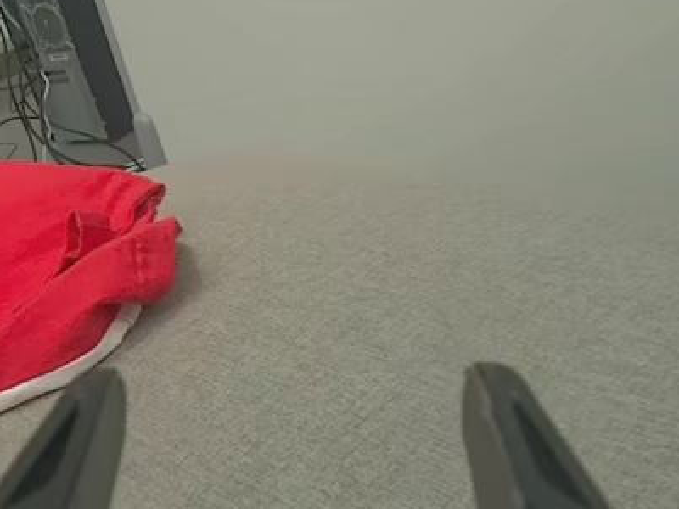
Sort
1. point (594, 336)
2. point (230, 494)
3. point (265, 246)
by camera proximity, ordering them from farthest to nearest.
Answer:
point (265, 246), point (594, 336), point (230, 494)

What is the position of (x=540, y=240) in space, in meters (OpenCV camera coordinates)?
(0.087, -0.006, 0.374)

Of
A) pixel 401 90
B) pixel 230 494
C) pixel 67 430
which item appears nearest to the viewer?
pixel 67 430

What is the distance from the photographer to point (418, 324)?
32.3 cm

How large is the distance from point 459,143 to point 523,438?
0.722 m

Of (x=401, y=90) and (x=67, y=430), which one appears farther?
(x=401, y=90)

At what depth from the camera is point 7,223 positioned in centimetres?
42.3

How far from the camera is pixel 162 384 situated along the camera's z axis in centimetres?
32.0

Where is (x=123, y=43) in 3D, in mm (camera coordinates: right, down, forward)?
(-281, -274, 1063)

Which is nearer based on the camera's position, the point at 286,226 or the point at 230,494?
the point at 230,494

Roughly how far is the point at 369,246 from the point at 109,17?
79.1 cm

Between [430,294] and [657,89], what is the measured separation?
0.397 m

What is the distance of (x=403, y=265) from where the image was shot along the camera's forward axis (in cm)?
37.1

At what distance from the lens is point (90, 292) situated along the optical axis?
34.0cm

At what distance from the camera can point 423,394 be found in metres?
0.282

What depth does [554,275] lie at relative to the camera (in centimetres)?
34.0

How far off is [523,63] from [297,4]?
0.825ft

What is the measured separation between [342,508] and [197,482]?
0.051 meters

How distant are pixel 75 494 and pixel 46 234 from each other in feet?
1.199

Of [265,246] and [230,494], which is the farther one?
[265,246]

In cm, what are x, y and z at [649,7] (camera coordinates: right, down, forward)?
(22.5, -18.1, 62.5)

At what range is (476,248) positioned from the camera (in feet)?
1.235

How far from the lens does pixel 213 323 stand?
0.355 metres
